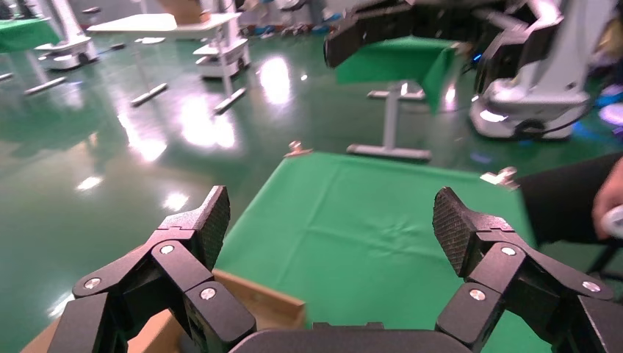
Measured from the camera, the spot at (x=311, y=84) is 2.86 m away.
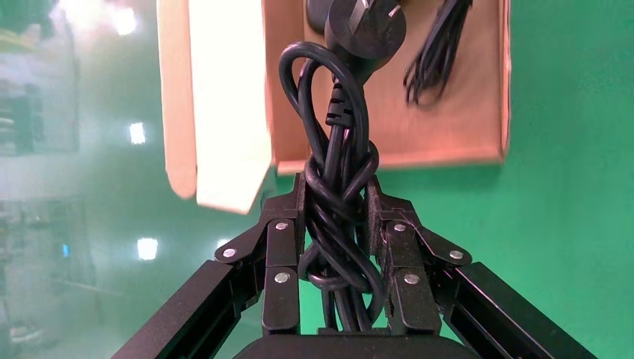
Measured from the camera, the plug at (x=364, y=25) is 0.13 m away.
